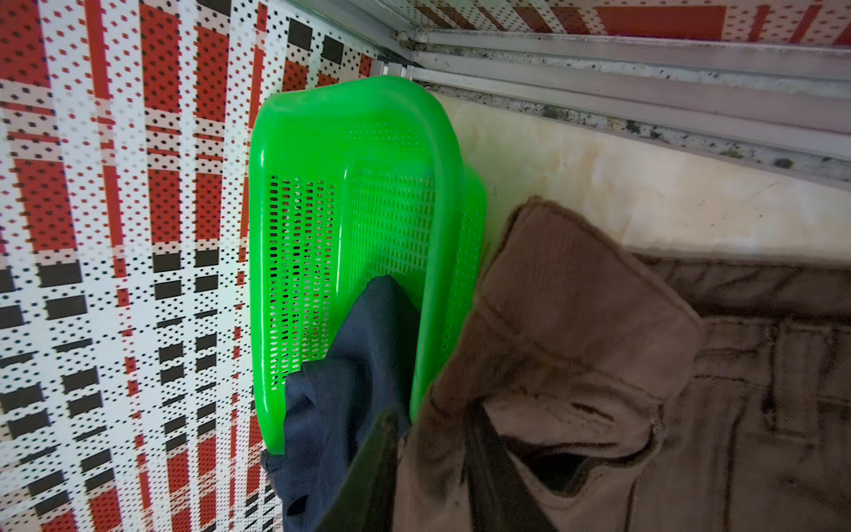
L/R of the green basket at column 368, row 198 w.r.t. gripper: left
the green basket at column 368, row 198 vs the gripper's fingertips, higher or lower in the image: higher
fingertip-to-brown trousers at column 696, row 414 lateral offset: 0.135 m to the right
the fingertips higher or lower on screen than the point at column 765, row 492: higher
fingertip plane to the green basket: 0.261 m
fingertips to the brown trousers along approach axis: 0.040 m
